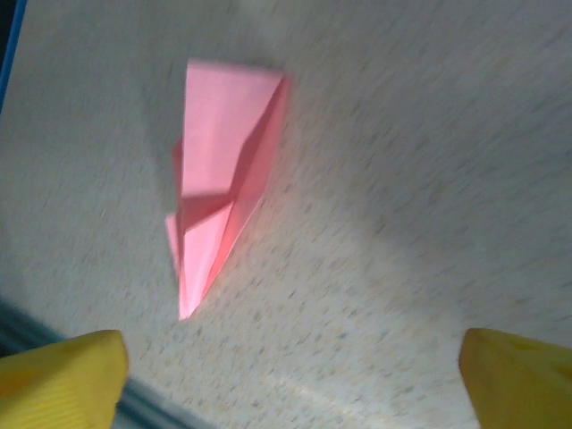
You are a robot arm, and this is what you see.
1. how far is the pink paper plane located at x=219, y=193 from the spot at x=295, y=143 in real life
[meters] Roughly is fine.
Roughly 0.07 m.
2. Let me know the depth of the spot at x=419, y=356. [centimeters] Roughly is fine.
I'd estimate 20 cm.
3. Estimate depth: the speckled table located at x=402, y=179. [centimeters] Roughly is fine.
The depth is 22 cm.
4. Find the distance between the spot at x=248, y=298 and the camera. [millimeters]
The camera is 268 mm from the spot at x=248, y=298.
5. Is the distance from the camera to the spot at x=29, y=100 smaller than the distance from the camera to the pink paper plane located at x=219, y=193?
Nope
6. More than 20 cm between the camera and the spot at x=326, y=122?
Yep
